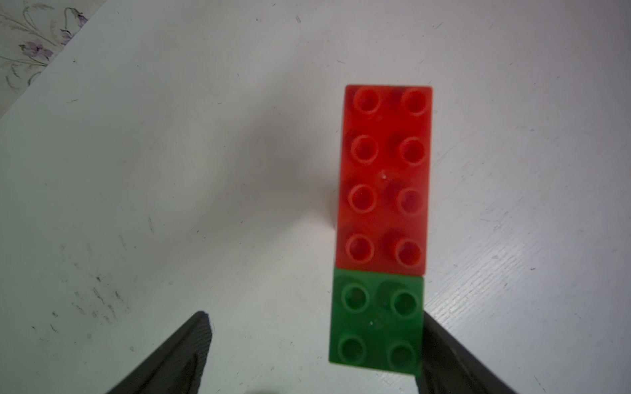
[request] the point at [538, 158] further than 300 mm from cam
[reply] No
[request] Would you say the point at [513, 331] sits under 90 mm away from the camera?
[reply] No
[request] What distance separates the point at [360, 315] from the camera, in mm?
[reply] The range from the camera to the point at [360, 315] is 76 mm.
